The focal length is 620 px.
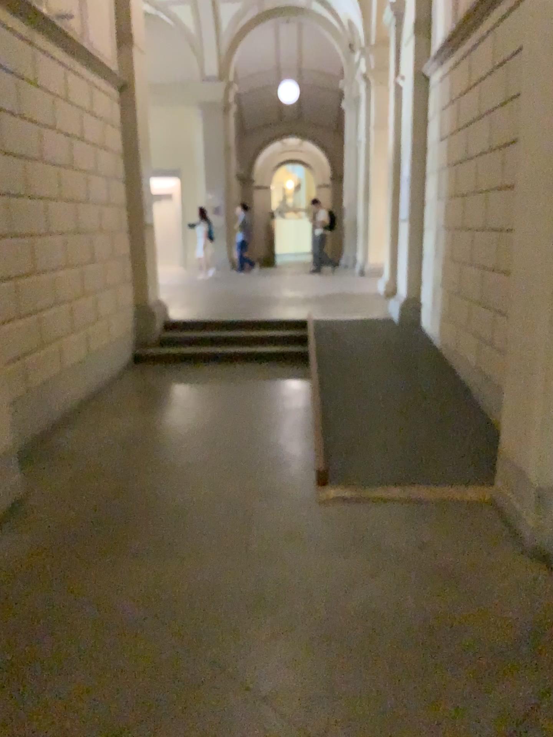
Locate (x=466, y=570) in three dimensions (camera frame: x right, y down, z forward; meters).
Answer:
(0.85, 0.93, 2.77)

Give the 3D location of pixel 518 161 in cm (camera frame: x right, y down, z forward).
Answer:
(117, -96, 301)

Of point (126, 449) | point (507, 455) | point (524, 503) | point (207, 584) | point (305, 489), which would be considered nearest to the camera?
point (207, 584)

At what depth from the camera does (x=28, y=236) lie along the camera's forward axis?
447 cm

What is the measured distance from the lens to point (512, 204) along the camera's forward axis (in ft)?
10.2

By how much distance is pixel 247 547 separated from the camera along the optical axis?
3006 mm

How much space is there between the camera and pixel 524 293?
2.97 m

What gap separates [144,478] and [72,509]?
1.74 ft

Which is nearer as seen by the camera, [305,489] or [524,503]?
[524,503]

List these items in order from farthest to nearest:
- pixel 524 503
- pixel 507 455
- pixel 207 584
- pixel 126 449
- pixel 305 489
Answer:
pixel 126 449, pixel 305 489, pixel 507 455, pixel 524 503, pixel 207 584

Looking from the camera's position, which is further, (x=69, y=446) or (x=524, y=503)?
(x=69, y=446)

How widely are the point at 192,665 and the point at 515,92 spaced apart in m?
2.91

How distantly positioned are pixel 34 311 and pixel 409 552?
315 centimetres

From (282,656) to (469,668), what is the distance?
0.65 metres

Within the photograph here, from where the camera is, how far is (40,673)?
217 centimetres

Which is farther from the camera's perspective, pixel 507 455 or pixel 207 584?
pixel 507 455

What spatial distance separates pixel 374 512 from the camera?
3352 millimetres

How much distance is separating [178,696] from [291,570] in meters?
0.86

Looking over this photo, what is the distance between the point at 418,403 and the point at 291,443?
1.13m

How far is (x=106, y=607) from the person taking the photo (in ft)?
8.32

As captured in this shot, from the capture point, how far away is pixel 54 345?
491 cm

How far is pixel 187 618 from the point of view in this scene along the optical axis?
2449mm

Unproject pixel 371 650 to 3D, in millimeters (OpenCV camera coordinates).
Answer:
(347, 1048, 2250)
